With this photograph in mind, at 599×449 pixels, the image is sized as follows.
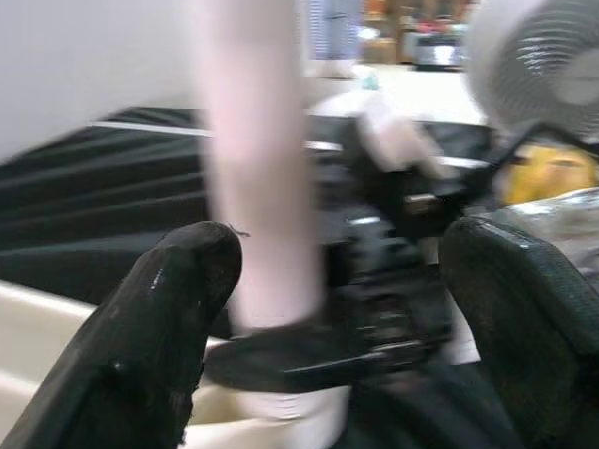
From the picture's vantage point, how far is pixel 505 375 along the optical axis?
0.07 m

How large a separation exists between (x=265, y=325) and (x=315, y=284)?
2.5 centimetres

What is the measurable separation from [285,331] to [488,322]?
3.52 inches

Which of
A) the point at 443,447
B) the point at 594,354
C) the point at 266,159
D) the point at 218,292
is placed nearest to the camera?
the point at 594,354

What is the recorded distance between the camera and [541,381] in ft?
0.21

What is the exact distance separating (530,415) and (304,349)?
0.09 metres

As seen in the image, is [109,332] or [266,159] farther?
[266,159]

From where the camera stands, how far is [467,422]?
0.739 ft

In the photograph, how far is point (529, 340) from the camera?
2.62 inches

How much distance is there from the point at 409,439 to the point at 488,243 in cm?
18.1

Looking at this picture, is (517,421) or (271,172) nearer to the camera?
(517,421)

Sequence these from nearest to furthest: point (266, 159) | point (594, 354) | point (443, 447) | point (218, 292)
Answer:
1. point (594, 354)
2. point (218, 292)
3. point (266, 159)
4. point (443, 447)

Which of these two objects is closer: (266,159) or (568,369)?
(568,369)

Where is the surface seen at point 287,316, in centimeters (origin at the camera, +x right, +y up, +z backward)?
(-0.4, -3.5, -15.6)

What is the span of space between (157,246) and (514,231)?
0.236 ft

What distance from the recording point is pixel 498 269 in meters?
0.08

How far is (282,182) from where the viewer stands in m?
0.15

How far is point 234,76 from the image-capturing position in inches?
5.19

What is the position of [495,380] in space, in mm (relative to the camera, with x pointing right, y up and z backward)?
(37, -30, -77)

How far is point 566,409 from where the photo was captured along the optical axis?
0.197 feet

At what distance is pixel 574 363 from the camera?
0.190 feet

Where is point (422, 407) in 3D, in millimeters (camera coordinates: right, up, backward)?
(71, -106, -233)

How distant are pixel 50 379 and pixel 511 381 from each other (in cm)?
7.5
